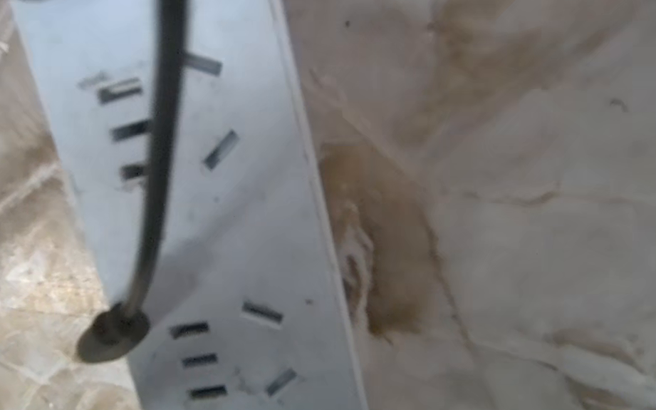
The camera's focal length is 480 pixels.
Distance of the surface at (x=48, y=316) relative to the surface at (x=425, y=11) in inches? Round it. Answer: 4
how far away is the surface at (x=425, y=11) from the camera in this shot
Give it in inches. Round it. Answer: 4
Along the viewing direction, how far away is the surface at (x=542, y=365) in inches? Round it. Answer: 5
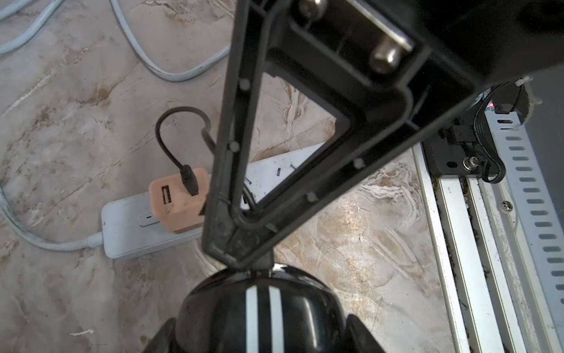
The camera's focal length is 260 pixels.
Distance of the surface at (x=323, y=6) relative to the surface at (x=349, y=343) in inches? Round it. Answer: 3
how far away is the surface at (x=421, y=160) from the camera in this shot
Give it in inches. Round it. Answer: 11
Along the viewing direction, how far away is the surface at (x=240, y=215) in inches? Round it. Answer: 3
